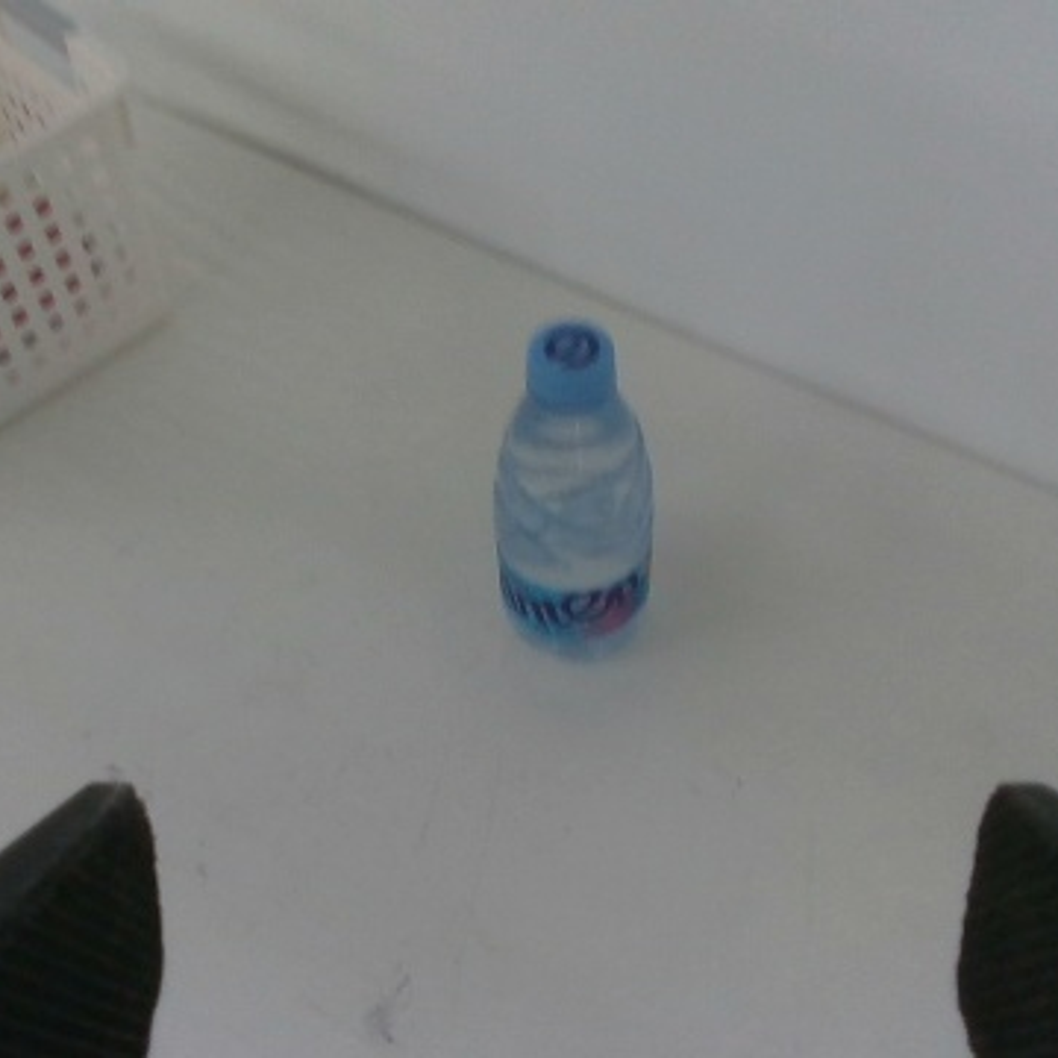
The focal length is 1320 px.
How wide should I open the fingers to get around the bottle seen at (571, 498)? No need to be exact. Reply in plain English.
The physical width of the bottle seen at (571, 498) comes out to 6 cm.
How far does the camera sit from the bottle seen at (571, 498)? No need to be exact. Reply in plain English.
From the viewpoint of this photo, the bottle seen at (571, 498) is 50 cm away.
